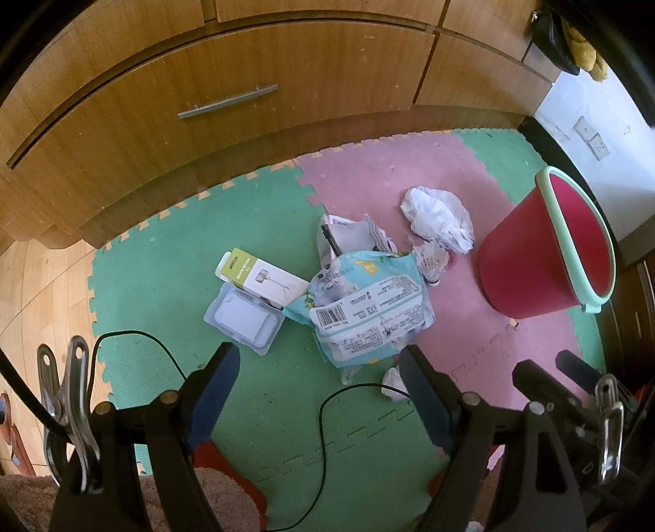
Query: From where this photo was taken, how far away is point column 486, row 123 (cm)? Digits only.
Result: 61.2
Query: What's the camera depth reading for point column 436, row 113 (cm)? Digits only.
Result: 51.1
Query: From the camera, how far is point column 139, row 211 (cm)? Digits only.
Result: 40.9
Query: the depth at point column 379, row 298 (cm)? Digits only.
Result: 31.4
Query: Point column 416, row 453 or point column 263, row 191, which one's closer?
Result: point column 416, row 453
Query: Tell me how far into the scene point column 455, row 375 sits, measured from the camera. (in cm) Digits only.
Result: 37.2
